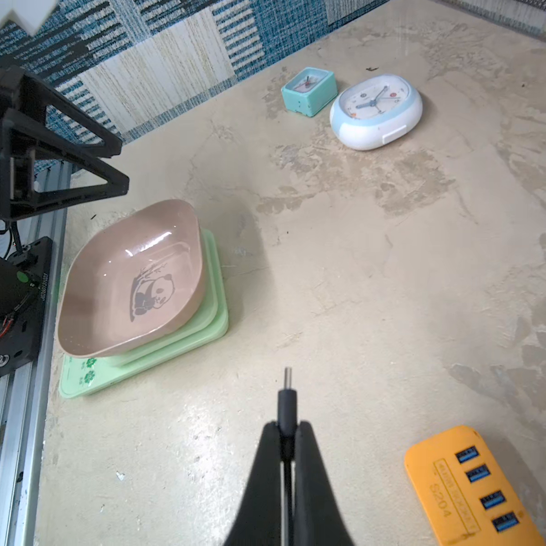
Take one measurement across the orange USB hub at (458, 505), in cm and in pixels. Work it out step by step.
True size ≈ 5.0 cm
Opposite edges: (428, 520), (509, 481)
Apparent size = √((509 − 428)² + (520 − 481)²) = 90 px
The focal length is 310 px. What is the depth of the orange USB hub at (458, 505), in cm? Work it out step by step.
Depth = focal length × true size / apparent size = 310 × 5.0 / 90 = 17.2 cm
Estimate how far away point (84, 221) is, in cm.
48.4
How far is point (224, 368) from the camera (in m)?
0.289
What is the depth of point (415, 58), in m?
0.458
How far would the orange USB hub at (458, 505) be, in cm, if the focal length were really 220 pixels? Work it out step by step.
Depth = focal length × true size / apparent size = 220 × 5.0 / 90 = 12.2 cm
